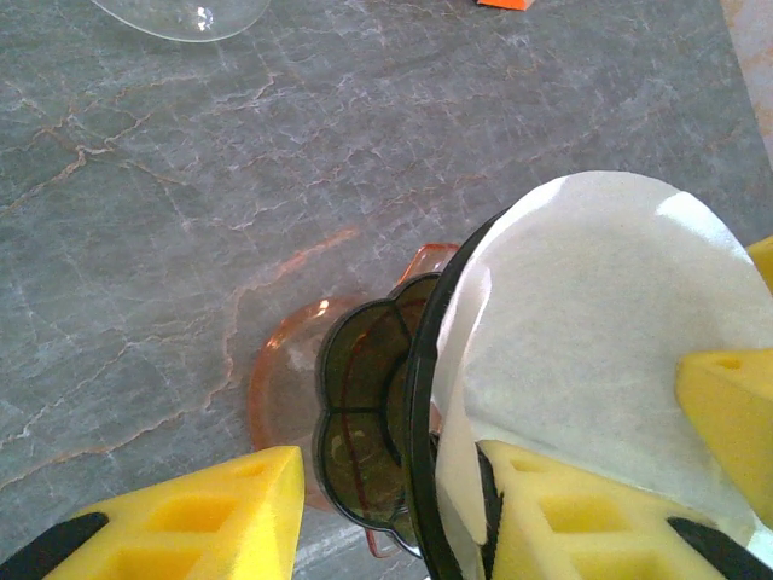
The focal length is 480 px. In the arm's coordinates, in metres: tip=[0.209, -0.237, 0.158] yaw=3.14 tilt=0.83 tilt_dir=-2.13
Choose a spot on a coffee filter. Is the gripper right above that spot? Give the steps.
Coffee filter: at (592, 328)
Going straight down, the gripper lands at: (386, 467)
Error right in the image ≈ 0.057 m
Error up in the image ≈ 0.030 m
Image right, in the arm's axes = (cos(yaw), sin(yaw)) = (cos(3.14), sin(3.14)) = (-1.000, 0.002)
Image up, in the arm's axes = (-sin(yaw), cos(yaw)) = (-0.002, -1.000)
Move = error right · image right + error up · image up = 0.057 · (-1.000, 0.002) + 0.030 · (-0.002, -1.000) = (-0.057, -0.030) m
New position = tip + move = (0.209, -0.237) + (-0.057, -0.030) = (0.152, -0.267) m
Distance to move = √((-0.057)² + (-0.030)²) = 0.064 m
Lined up (within 0.02 m)? 0.064 ≥ 0.02, so no
